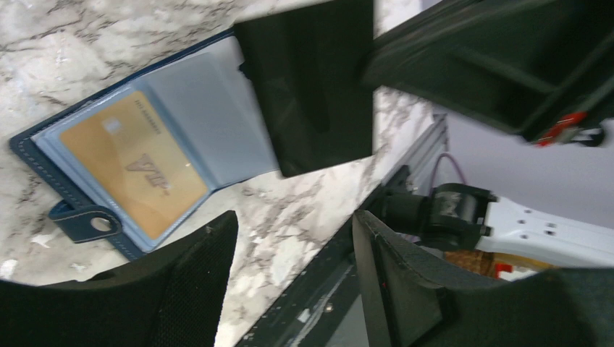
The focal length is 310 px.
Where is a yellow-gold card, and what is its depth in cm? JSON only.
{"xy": [122, 144], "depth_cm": 19.2}
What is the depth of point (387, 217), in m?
0.478
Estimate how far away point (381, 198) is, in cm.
48.1
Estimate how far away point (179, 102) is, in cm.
21.3
